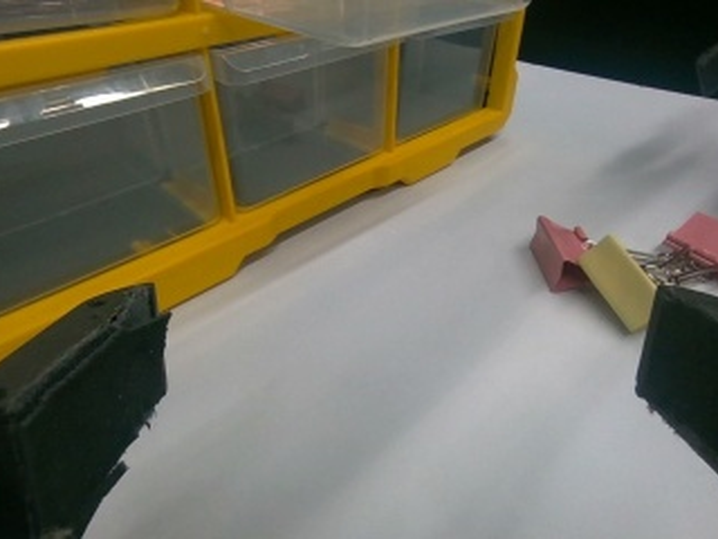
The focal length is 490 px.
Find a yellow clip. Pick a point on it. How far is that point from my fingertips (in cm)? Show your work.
Where the fingertips would meet: at (398, 302), depth ≈ 11.4 cm
Yellow clip: at (615, 275), depth ≈ 21.9 cm
Ahead = object depth - fingertip depth = 21.9 - 11.4 = 10.5 cm
Right of the fingertips ≈ 10.8 cm
Down from the fingertips ≈ -0.5 cm
Distance = √(ahead² + right² + down²) = √(10.5² + 10.8² + (-0.5)²) = 15.1 cm
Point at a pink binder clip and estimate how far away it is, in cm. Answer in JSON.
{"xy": [559, 243], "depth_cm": 24.6}
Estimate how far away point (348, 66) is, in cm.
26.1
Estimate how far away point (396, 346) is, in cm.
21.5
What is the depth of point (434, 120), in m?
0.344
